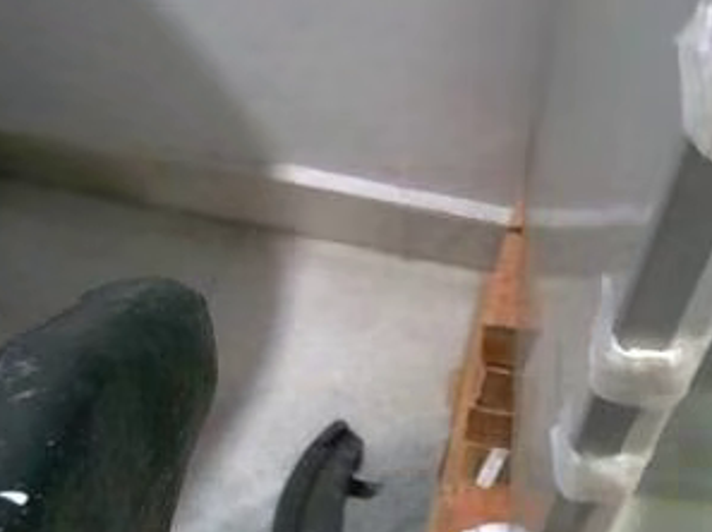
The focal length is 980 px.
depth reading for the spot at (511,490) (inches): 24.6
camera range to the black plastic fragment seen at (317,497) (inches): 33.2
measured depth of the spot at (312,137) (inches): 35.5
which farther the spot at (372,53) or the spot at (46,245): spot at (46,245)
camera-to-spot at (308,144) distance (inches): 35.9
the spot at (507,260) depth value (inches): 30.8
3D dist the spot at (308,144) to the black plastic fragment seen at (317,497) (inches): 12.6
